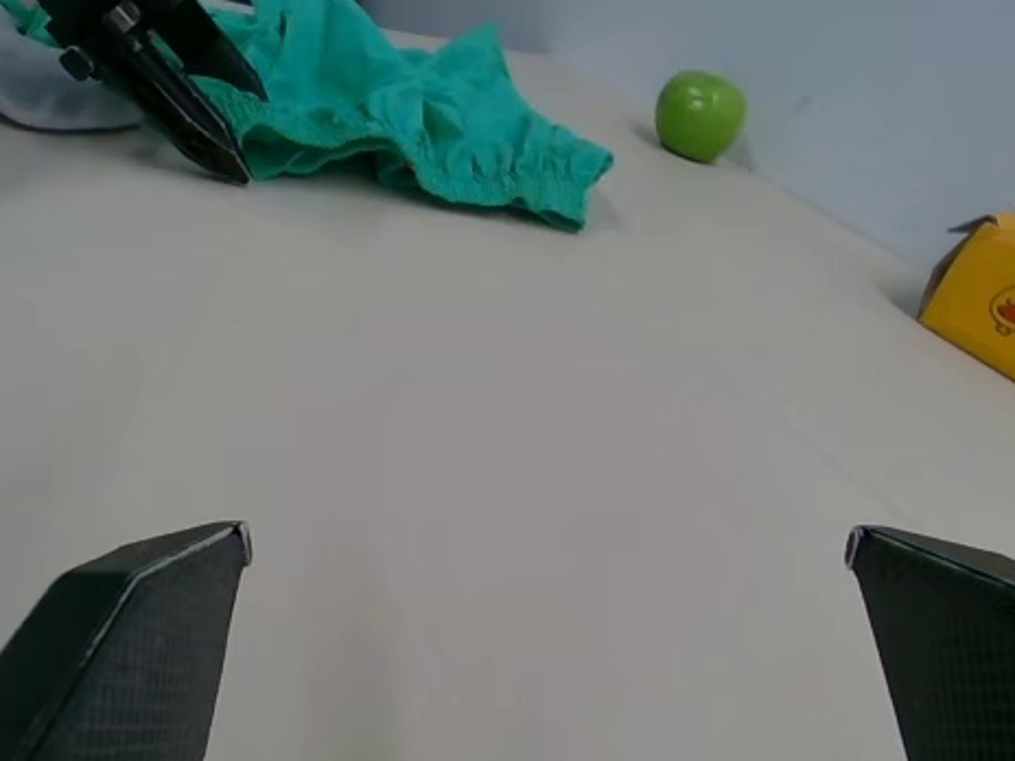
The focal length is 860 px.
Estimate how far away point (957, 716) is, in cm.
7.8
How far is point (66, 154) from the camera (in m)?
0.414
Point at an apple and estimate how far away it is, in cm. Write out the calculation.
Location: (701, 112)
Edges: (660, 102), (739, 128)
Apparent size = √((739 − 660)² + (128 − 102)²) = 83 px
Actual size ≈ 6.9 cm
Distance from the camera = focal length × actual size / apparent size = 860 × 6.9 / 83 = 71.5 cm
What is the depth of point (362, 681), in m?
0.201
